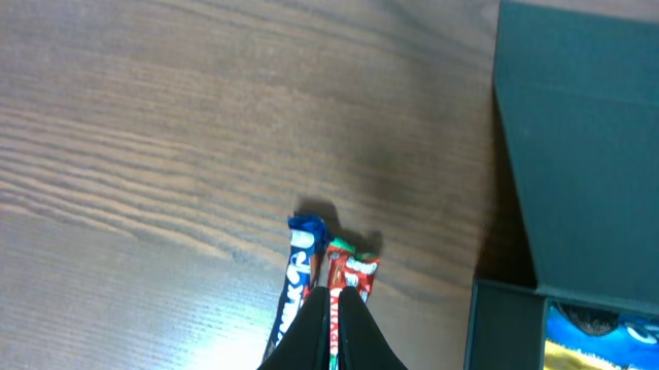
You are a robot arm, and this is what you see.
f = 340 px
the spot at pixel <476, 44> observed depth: 0.288m
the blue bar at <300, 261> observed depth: 0.227m
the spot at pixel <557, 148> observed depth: 0.238m
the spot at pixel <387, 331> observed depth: 0.246m
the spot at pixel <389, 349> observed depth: 0.061m
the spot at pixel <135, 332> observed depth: 0.244m
